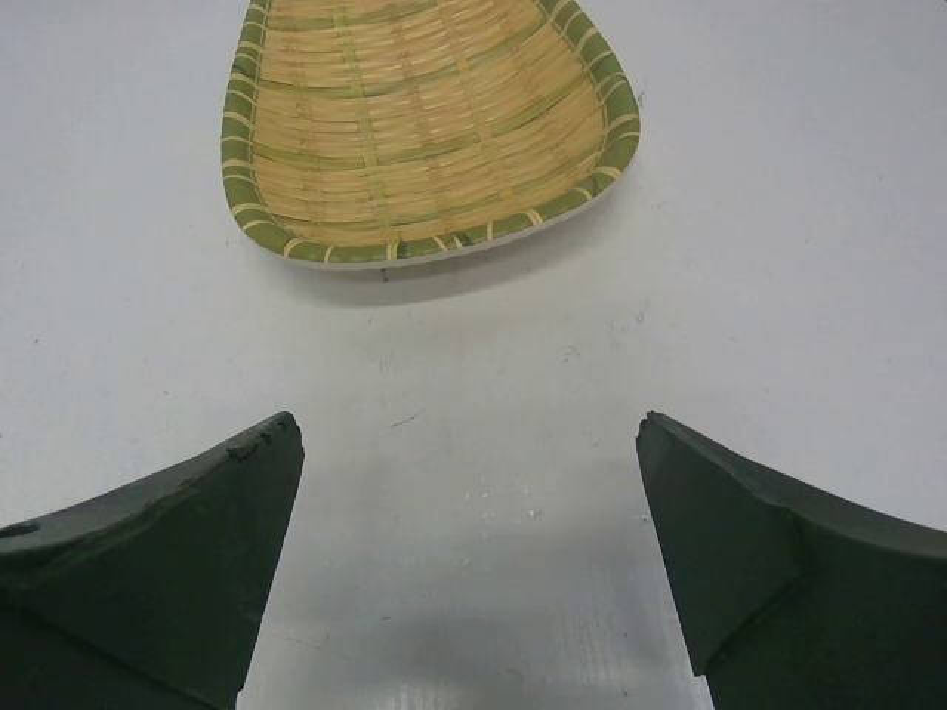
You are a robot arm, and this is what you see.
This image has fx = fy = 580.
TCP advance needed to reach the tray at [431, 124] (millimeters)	173
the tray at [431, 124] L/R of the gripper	left
